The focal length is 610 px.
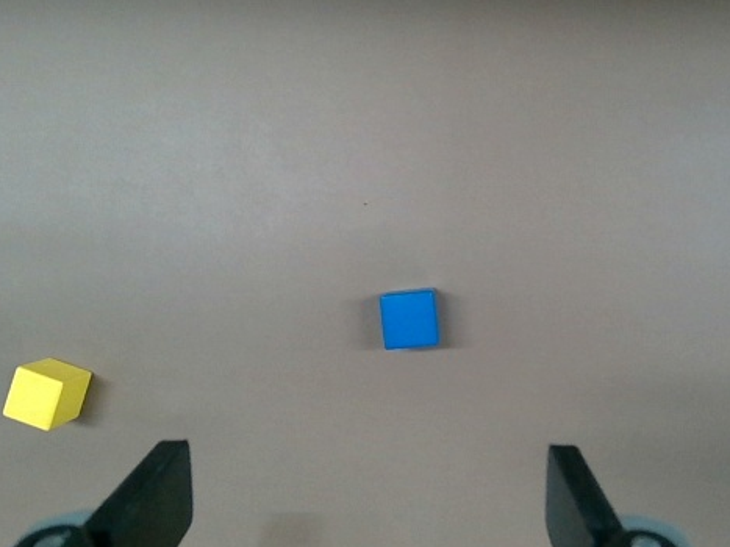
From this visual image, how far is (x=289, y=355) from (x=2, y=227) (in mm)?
335

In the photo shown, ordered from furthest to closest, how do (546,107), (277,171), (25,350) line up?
(25,350) > (277,171) > (546,107)

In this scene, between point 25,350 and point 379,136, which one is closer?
point 379,136

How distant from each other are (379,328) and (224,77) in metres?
0.299

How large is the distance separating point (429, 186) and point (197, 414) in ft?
1.083

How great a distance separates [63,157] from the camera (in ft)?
2.125

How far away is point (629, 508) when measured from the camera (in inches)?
22.70

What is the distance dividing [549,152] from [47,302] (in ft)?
1.761

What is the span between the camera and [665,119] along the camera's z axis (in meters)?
0.553

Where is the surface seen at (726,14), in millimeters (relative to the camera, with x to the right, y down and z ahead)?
(347, -249, 539)

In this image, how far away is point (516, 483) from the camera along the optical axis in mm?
592

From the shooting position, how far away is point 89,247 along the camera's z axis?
64.8 cm

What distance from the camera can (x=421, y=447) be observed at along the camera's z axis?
0.605 m

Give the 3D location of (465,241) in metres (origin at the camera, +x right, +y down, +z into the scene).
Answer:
(0.099, -0.032, 0.588)

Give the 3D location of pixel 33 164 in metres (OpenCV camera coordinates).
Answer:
(-0.345, -0.114, 0.653)

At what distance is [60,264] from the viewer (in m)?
0.654

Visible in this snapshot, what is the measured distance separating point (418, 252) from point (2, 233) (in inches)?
17.24

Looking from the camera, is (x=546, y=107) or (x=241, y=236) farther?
(x=241, y=236)

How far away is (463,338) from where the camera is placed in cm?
59.3

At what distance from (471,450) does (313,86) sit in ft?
1.293

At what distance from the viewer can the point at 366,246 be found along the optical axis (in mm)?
603

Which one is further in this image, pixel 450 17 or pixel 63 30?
pixel 63 30

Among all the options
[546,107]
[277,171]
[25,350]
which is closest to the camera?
[546,107]
